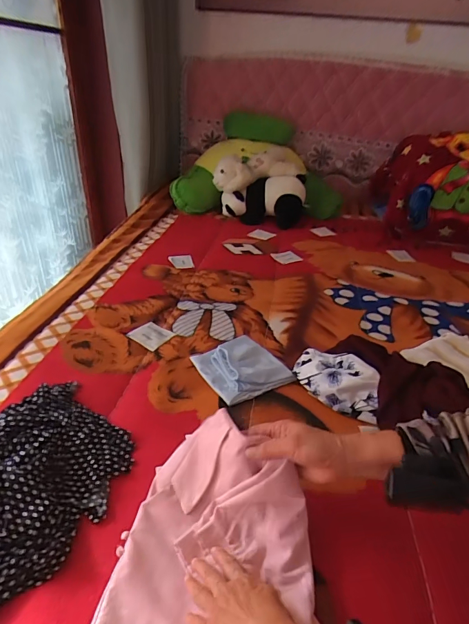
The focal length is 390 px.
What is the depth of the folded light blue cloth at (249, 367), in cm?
75.5
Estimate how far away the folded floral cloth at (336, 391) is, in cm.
69.5
